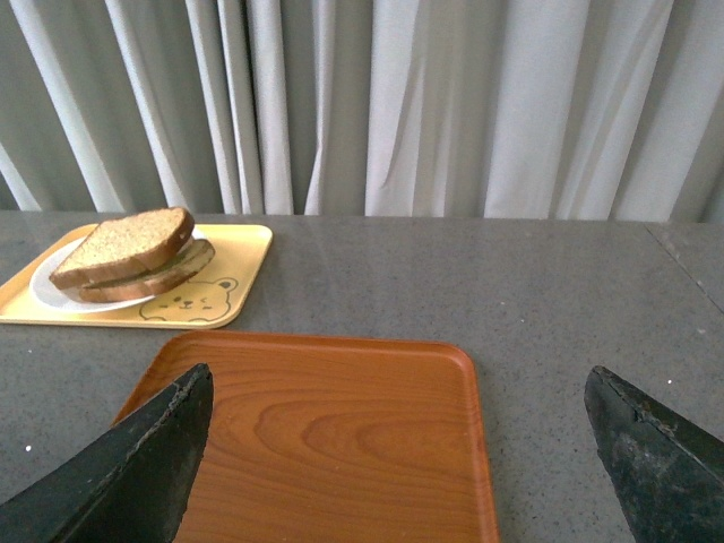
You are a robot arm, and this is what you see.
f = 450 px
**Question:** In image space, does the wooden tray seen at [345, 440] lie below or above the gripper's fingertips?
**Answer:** below

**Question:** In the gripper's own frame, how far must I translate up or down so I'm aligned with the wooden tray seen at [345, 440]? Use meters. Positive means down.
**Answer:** 0.231

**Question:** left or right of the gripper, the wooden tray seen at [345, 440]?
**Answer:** left

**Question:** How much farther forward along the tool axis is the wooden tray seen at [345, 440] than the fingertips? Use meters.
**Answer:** 0.176

